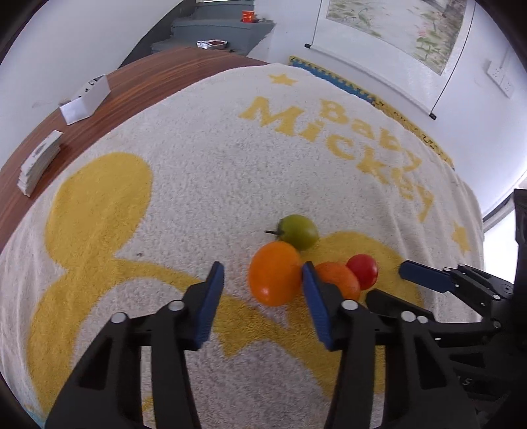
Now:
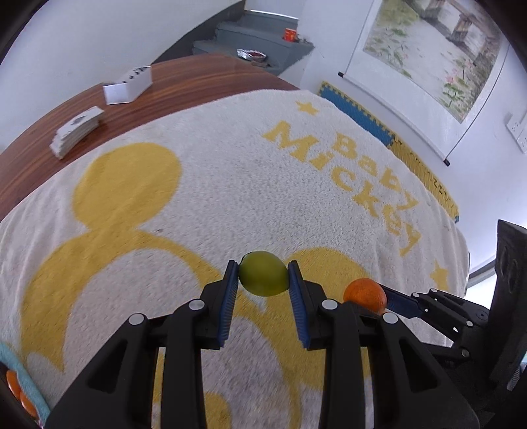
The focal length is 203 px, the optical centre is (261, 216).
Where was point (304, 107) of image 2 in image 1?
[279, 79]
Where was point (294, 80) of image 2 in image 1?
[261, 58]
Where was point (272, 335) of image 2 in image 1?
[302, 351]
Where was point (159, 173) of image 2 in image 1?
[128, 184]
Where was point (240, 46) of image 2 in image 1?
[199, 38]
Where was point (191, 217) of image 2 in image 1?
[173, 229]
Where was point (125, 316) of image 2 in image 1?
hidden
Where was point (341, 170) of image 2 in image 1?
[336, 138]
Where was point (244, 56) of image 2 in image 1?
[205, 47]
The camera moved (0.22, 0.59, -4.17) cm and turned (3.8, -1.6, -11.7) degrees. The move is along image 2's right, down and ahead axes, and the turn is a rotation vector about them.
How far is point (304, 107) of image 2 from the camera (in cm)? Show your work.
In image 1: (279, 79)
Lens distortion: too large to triangulate
Depth ≈ 37.0 cm
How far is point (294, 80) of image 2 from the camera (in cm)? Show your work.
In image 1: (261, 58)
Lens distortion: too large to triangulate
Depth ≈ 115.2 cm
